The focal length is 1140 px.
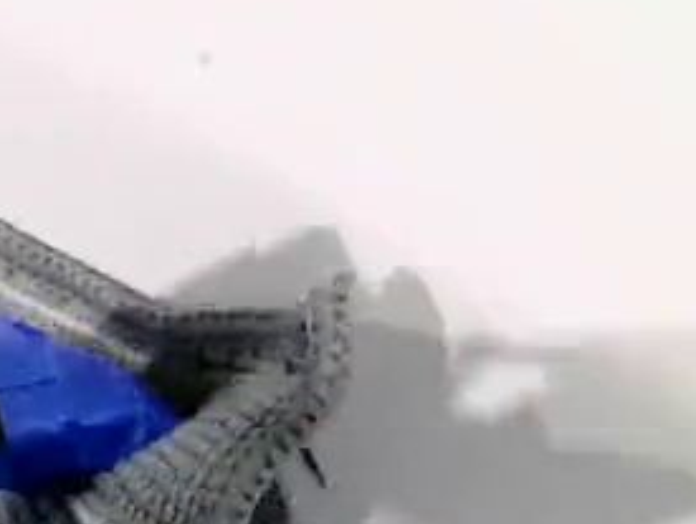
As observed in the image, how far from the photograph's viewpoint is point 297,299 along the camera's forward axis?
0.126m

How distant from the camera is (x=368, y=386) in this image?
0.129m

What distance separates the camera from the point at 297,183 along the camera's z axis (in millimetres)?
121

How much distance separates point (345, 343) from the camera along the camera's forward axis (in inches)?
4.98

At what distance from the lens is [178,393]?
0.132 meters

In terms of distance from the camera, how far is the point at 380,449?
131mm

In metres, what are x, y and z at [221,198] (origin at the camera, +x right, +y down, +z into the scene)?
(-0.014, -0.007, 0.123)

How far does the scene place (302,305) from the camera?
0.414 ft

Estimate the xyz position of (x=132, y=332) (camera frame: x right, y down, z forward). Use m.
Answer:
(-0.025, 0.008, 0.133)

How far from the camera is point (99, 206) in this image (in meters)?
0.128

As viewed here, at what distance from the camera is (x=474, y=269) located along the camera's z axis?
0.120 metres
